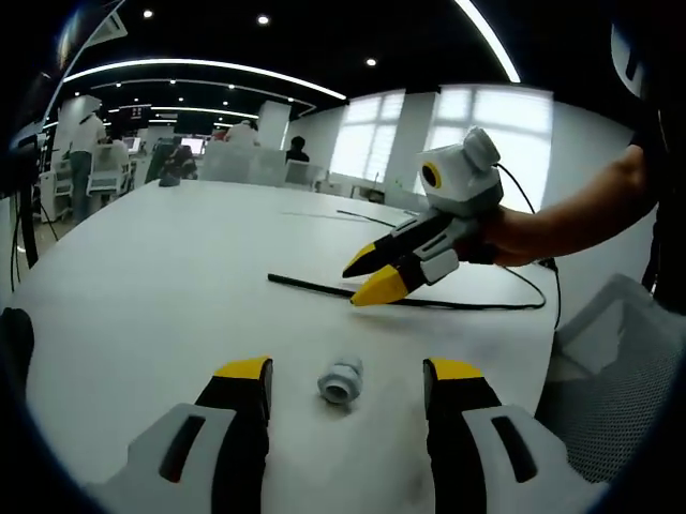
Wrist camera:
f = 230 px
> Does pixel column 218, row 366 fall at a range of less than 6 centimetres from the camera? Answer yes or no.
No
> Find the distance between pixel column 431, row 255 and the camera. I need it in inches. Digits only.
7.2
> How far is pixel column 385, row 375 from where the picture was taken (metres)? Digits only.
0.142
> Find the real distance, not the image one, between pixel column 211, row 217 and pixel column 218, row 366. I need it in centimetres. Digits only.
36.0
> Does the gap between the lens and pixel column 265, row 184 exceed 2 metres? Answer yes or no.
No
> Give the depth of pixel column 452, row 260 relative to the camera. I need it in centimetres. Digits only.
17.8
